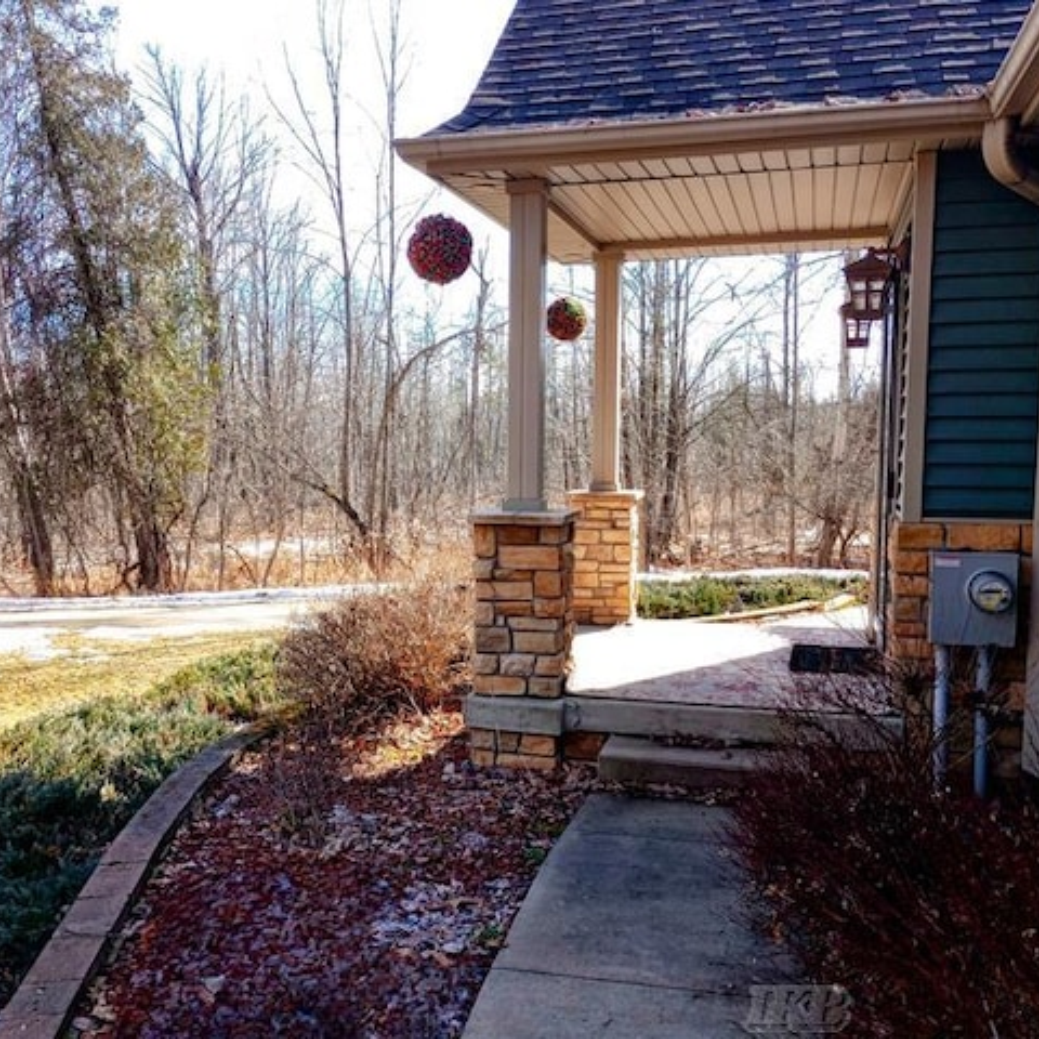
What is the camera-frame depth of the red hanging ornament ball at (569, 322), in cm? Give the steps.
Edge pixels: (566, 296), (566, 343)
True size parallel to the image plane: about 28.0 cm
Size in the image = 343 - 296 = 47 px
Focal length: about 980 px
Depth = focal length * true size / size in the image = 980 * 28.0 / 47 = 583.8 cm
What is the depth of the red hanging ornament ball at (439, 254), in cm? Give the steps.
Edge pixels: (439, 212), (439, 286)
True size parallel to the image plane: about 31.6 cm
Size in the image = 286 - 212 = 74 px
Depth = focal length * true size / size in the image = 980 * 31.6 / 74 = 418.5 cm
